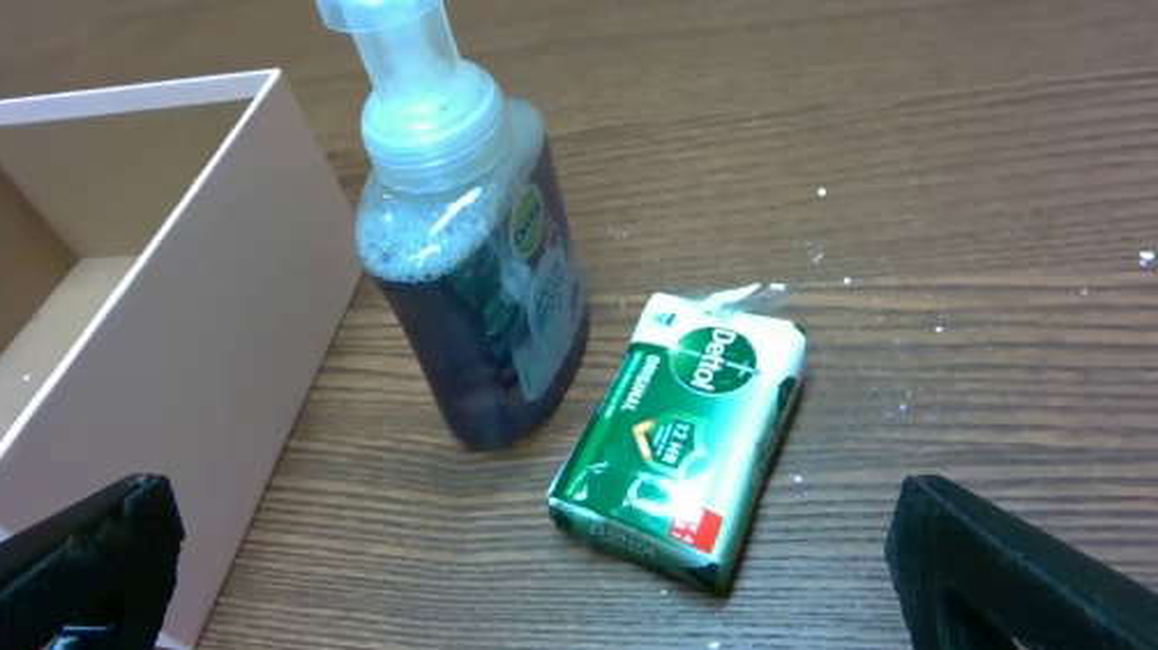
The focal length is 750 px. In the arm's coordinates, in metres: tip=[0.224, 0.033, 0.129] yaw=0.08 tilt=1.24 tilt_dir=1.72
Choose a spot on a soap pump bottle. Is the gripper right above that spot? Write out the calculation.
Soap pump bottle: at (462, 229)
Going straight down, the gripper lands: below the picture
Offset right in the picture ~ -0.028 m
Offset up in the picture ~ 0.112 m
Picture right, in the arm's axes = (cos(yaw), sin(yaw)) = (cos(0.08), sin(0.08)) = (0.997, 0.080)
Picture up, in the arm's axes = (-sin(yaw), cos(yaw)) = (-0.080, 0.997)
Move = offset right * picture right + offset up * picture up = -0.028 * (0.997, 0.080) + 0.112 * (-0.080, 0.997) = (-0.037, 0.109) m
New position = tip + move = (0.224, 0.033) + (-0.037, 0.109) = (0.187, 0.142) m
Length of the move = sqrt((-0.037)**2 + 0.109**2) = 0.115 m
Lined up (within 0.02 m)? 0.115 >= 0.02, so no
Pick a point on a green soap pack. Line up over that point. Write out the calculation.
Green soap pack: at (681, 439)
Going straight down, the gripper lands: below the picture
Offset right in the picture ~ 0.025 m
Offset up in the picture ~ 0.078 m
Picture right, in the arm's axes = (cos(yaw), sin(yaw)) = (cos(0.08), sin(0.08)) = (0.997, 0.080)
Picture up, in the arm's axes = (-sin(yaw), cos(yaw)) = (-0.080, 0.997)
Move = offset right * picture right + offset up * picture up = 0.025 * (0.997, 0.080) + 0.078 * (-0.080, 0.997) = (0.019, 0.080) m
New position = tip + move = (0.224, 0.033) + (0.019, 0.080) = (0.243, 0.113) m
Length of the move = sqrt(0.019**2 + 0.080**2) = 0.082 m
Lined up already (within 0.02 m)? 0.082 >= 0.02, so no
